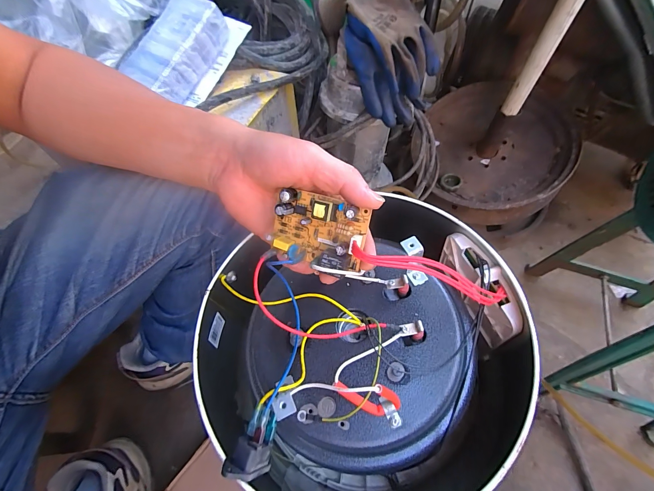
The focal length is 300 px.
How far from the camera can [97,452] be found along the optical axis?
440mm

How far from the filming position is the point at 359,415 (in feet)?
0.78

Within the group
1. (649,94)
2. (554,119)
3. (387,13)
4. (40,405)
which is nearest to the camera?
(40,405)

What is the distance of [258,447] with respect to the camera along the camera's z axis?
0.20m

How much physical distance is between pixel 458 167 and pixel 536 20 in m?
0.28

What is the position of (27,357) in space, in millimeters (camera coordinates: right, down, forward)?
(-322, 120, 323)

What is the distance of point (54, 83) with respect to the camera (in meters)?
0.25

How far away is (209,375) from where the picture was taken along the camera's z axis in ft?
0.92

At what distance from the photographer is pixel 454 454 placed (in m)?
0.32

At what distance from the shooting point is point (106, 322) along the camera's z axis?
1.124ft

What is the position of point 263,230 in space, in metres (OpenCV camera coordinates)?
(-0.055, -0.013, 0.263)

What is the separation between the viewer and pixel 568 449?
536mm

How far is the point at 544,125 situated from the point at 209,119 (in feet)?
2.36

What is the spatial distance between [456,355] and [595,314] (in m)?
0.59

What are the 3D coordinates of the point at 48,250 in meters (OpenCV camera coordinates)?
(-0.291, 0.006, 0.315)

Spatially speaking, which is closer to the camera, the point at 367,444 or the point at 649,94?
the point at 367,444

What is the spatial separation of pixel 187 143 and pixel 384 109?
0.31m

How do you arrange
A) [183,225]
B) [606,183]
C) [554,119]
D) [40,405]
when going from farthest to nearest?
1. [606,183]
2. [554,119]
3. [40,405]
4. [183,225]

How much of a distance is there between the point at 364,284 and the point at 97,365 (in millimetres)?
615

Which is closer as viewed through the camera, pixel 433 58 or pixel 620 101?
pixel 433 58

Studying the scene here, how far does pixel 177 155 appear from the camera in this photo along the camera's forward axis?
0.24 m

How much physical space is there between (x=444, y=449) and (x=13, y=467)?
1.475 feet

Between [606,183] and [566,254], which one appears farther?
[606,183]
